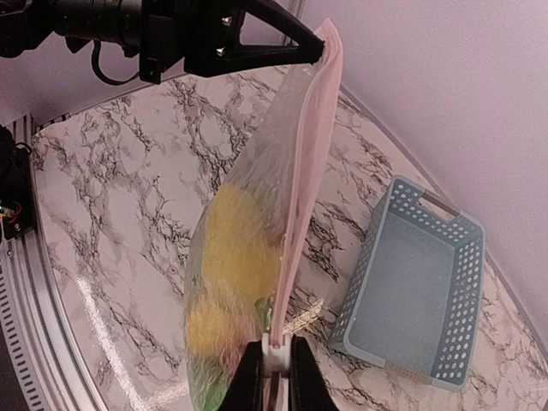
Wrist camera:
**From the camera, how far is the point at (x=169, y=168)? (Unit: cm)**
49.1 cm

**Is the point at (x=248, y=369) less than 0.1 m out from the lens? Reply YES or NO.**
YES

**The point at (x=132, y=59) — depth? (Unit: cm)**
58.6 cm

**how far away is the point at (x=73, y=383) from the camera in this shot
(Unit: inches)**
11.4 in

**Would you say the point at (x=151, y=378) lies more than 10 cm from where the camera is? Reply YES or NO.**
YES

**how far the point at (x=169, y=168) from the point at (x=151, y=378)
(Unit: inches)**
13.3 in

